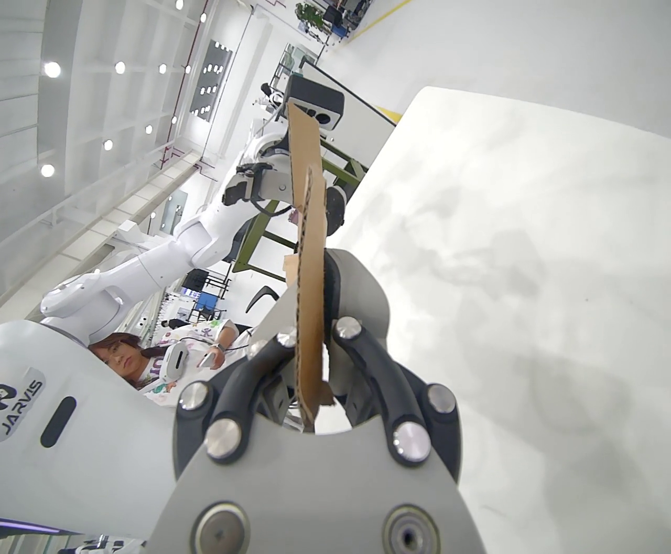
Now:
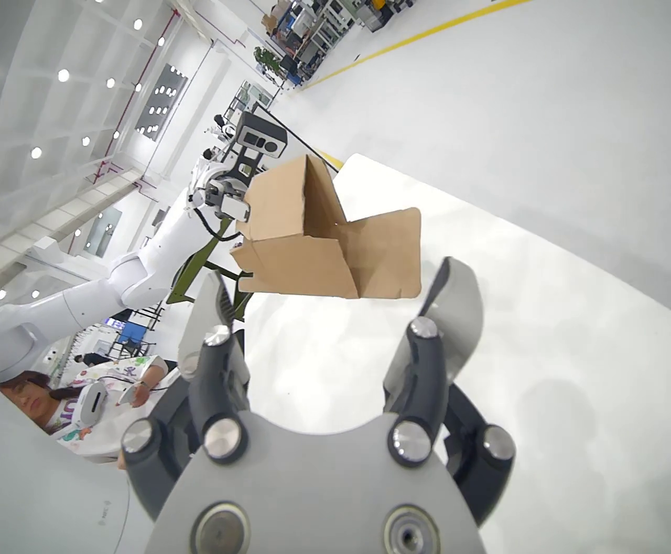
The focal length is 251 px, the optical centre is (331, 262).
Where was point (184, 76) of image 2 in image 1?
[228, 50]
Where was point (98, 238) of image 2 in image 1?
[171, 219]
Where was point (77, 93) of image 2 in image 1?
[134, 83]
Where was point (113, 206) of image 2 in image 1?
[180, 189]
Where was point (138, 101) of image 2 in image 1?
[189, 83]
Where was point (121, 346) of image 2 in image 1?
[198, 313]
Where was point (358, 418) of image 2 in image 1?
hidden
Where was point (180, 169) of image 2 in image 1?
[233, 146]
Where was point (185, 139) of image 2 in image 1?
[235, 115]
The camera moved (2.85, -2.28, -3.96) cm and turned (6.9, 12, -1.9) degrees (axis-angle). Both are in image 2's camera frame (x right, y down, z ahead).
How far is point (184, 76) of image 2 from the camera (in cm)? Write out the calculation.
Match in image 1: (228, 50)
Lens distortion: too large to triangulate
Depth ≈ 520.3 cm
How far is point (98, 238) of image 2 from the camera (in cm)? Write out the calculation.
Match in image 1: (171, 219)
Lens distortion: too large to triangulate
Depth ≈ 494.0 cm
